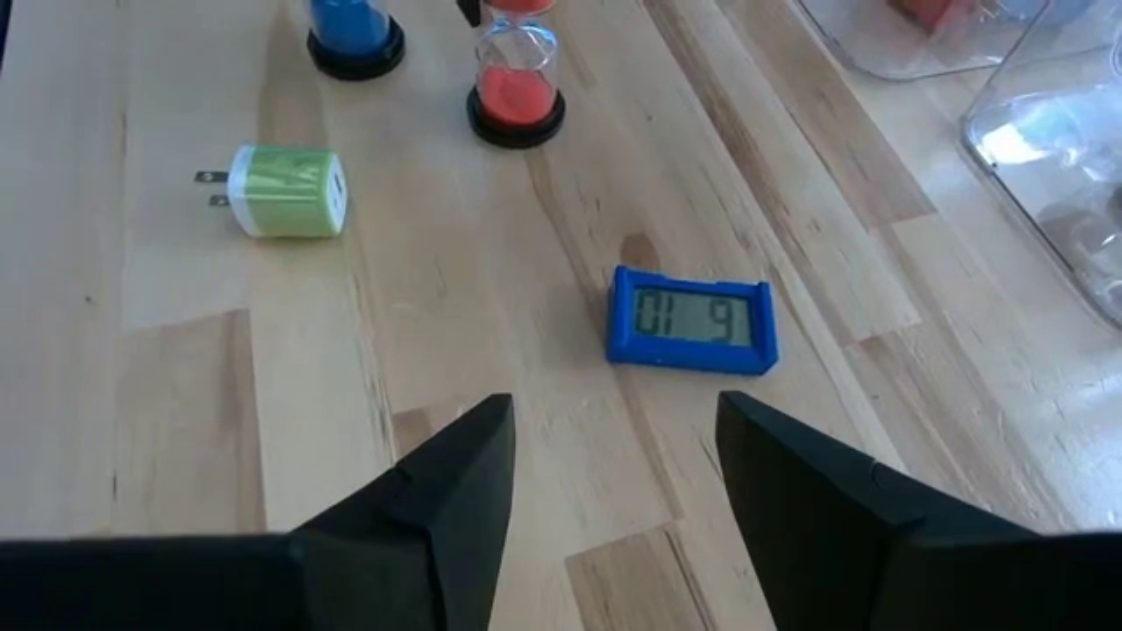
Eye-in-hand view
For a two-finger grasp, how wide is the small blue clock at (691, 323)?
3.5 cm
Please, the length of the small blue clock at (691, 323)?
6.4 cm
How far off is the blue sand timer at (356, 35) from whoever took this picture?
26.2 cm
